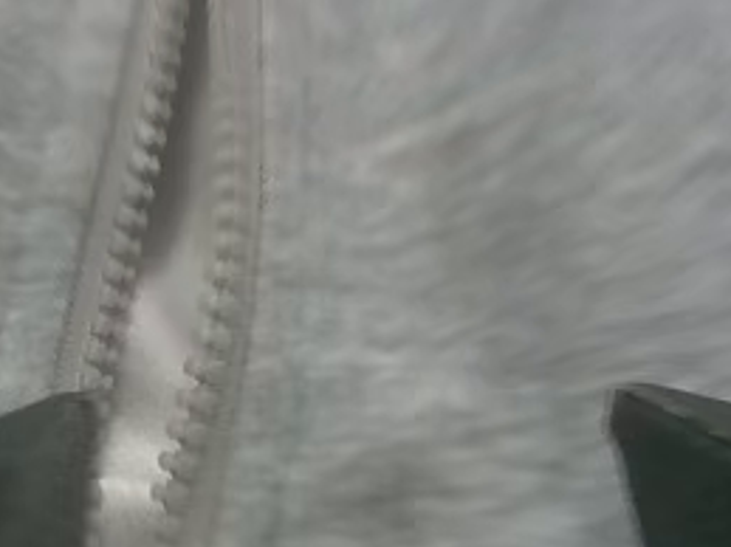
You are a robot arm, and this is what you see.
Identify the one closer to the camera: pixel 111,246 or pixel 633,446. Tell me briefly. Of pixel 111,246 and pixel 633,446, the lower depth value goes to pixel 633,446.
Identify the one closer to the camera: pixel 712,452 or pixel 57,365. Tell me briefly. Of pixel 712,452 and pixel 57,365, the lower depth value goes to pixel 712,452.
Identify the one closer to the camera: pixel 402,336 or pixel 709,404. Tell me briefly. Of pixel 402,336 and pixel 709,404, the lower depth value goes to pixel 709,404.
